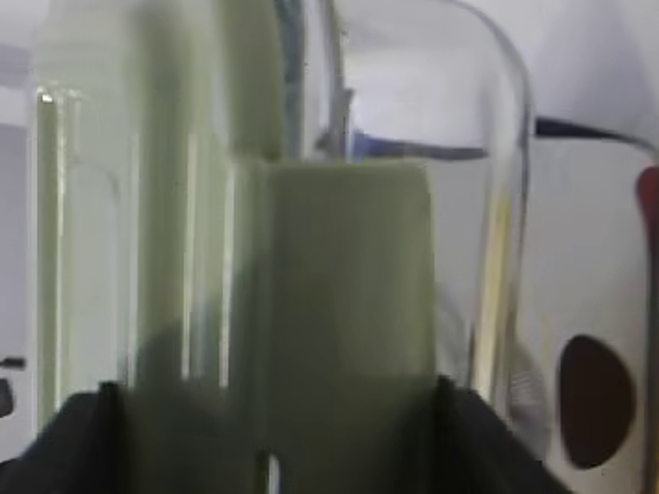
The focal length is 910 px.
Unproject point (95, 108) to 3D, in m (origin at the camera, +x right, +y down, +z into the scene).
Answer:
(-0.032, -0.019, 0.124)

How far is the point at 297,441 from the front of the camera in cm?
10.5

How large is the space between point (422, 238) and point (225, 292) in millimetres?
25

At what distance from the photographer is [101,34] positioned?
12.3 cm

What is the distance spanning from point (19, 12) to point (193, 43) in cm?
91.9

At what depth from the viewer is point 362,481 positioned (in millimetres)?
109

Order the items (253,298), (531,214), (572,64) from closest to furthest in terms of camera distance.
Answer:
(253,298) < (531,214) < (572,64)

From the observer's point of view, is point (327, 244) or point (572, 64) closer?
point (327, 244)

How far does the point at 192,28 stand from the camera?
0.108m

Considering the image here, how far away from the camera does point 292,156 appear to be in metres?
0.103

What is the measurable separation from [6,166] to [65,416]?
1.179 metres

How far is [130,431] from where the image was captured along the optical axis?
112 millimetres

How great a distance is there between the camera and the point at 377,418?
0.357 ft

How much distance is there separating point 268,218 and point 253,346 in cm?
1.5

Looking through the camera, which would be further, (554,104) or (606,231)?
(554,104)

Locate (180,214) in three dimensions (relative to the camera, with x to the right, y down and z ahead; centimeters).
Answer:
(-1.8, -0.4, 10.8)

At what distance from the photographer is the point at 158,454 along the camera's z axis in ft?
0.357

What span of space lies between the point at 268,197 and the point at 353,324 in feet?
0.060

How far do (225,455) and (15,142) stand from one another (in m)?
1.194

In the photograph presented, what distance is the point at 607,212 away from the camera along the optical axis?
1.334ft

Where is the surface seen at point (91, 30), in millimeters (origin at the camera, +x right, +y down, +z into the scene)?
(-34, -31, 128)

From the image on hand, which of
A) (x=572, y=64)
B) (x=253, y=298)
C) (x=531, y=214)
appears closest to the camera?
(x=253, y=298)

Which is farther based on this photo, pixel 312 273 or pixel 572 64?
pixel 572 64
